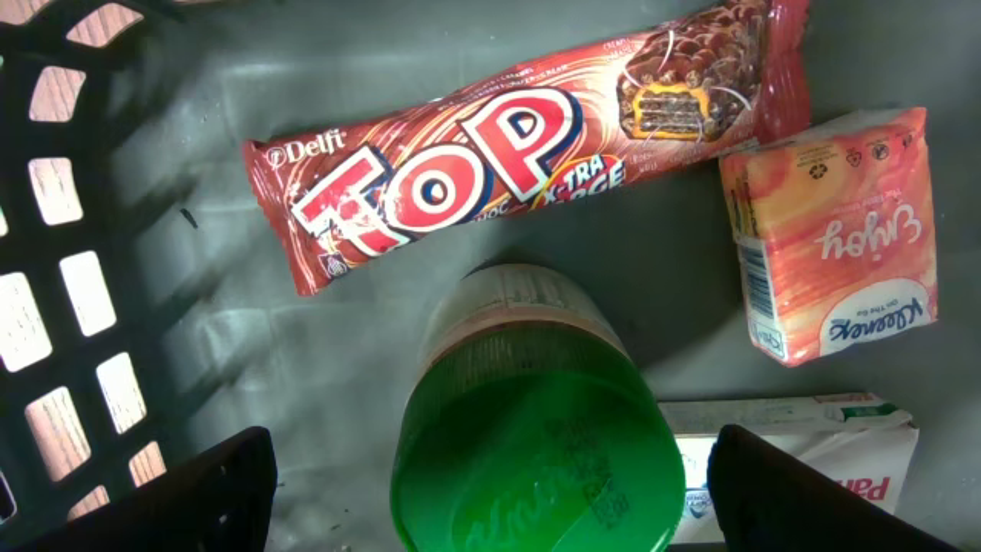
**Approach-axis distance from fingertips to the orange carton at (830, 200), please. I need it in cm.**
roughly 7.2 cm

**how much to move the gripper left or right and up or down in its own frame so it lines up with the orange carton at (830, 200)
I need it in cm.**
right: 10.1 cm, up: 2.8 cm

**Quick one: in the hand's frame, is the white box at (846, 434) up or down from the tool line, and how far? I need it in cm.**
down: 5.9 cm

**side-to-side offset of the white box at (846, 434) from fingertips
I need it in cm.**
right: 13.0 cm

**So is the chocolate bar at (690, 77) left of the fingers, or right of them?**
right

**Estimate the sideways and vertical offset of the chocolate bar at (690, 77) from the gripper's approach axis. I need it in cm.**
right: 6.0 cm, up: 6.0 cm

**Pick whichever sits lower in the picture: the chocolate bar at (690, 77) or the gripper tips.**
the gripper tips

